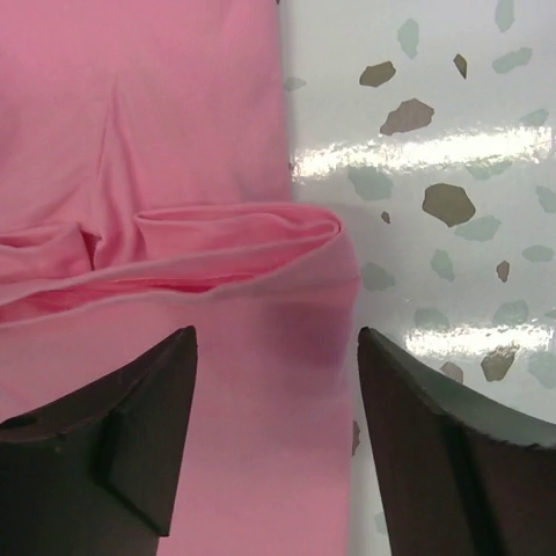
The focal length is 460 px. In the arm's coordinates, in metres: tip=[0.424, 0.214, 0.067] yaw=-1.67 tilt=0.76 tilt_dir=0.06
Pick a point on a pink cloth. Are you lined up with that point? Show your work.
Pink cloth: pixel (94, 176)
Where the gripper would land if lowered vertically: (290, 318)
Error right in the image: about -0.084 m
Error up in the image: about 0.058 m
Image right, in the arm's axes = (cos(yaw), sin(yaw)) = (cos(-1.67), sin(-1.67)) = (-0.099, -0.995)
Image up, in the arm's axes = (-sin(yaw), cos(yaw)) = (0.995, -0.099)
Move = error right * image right + error up * image up = -0.084 * (-0.099, -0.995) + 0.058 * (0.995, -0.099) = (0.066, 0.078) m
Goal = tip + move = (0.424, 0.214) + (0.066, 0.078) = (0.490, 0.292) m
Length of the move = sqrt(0.066^2 + 0.078^2) = 0.102 m
Lined up (within 0.02 m)? 0.102 >= 0.02, so no
